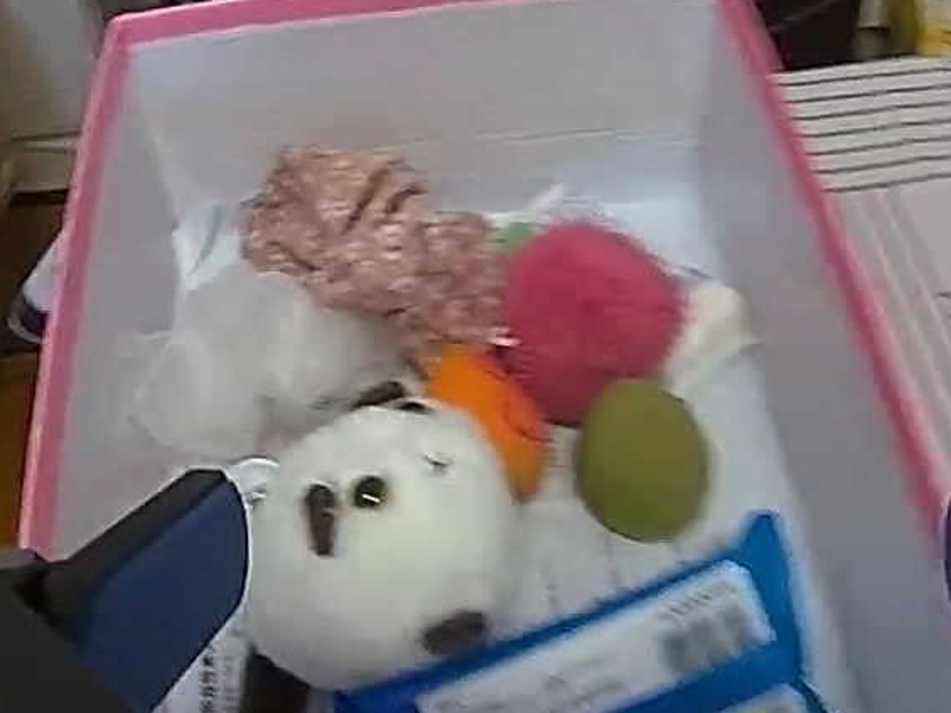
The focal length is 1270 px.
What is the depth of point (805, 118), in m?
0.518
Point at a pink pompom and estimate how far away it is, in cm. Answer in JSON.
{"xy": [591, 305], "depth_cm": 37.1}
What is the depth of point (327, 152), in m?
0.403
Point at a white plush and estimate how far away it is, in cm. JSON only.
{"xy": [393, 525], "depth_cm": 29.3}
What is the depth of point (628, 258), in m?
0.379
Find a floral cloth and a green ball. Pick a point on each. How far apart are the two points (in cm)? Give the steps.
Floral cloth: pixel (351, 230), depth: about 38.5 cm
Green ball: pixel (650, 461), depth: about 36.0 cm
Offset across the image: about 11.2 cm
Depth offset = 38.5 - 36.0 = 2.5 cm
Straight-line distance = sqrt(offset across the image^2 + depth offset^2) = sqrt(11.2^2 + 2.5^2) = 11.5 cm
